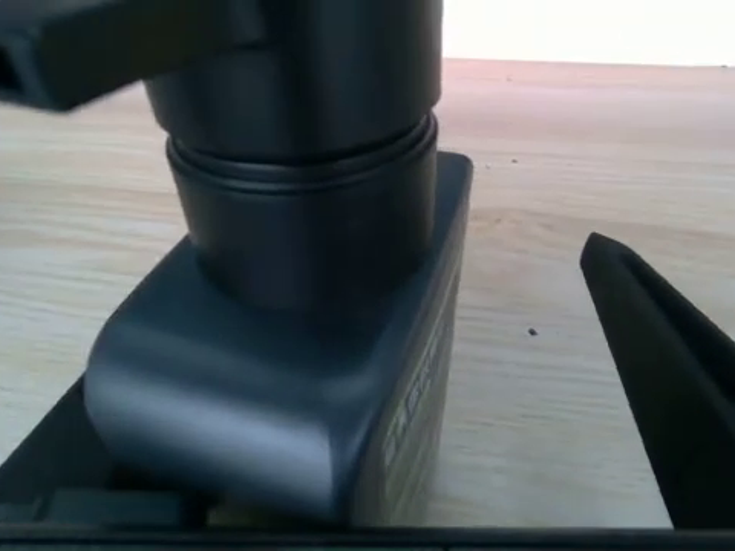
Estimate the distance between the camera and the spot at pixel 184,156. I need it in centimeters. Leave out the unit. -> 6.2
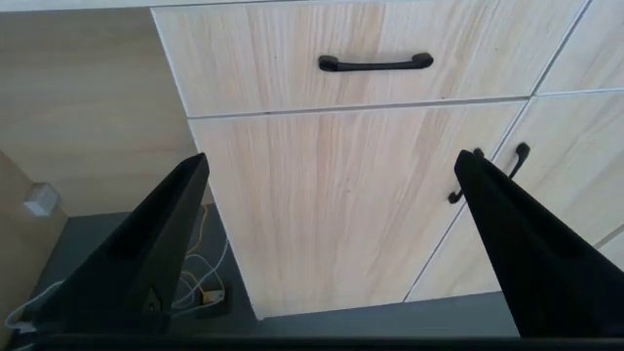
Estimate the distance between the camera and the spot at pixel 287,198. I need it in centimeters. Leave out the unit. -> 60.6
